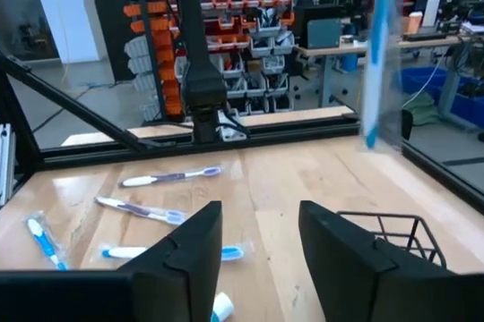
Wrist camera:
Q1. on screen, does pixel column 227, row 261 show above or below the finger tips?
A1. below

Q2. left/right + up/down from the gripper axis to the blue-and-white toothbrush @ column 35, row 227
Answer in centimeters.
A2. 30.2 centimeters left, then 18.3 centimeters down

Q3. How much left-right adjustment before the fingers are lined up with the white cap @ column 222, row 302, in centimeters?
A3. 2.0 centimeters left

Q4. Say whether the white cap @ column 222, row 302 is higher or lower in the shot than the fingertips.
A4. lower

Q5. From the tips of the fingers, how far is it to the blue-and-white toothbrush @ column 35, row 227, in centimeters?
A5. 44.1 centimeters

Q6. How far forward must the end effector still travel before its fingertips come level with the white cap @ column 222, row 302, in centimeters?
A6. 11.9 centimeters

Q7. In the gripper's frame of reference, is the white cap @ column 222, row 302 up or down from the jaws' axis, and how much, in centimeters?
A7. 17.2 centimeters down

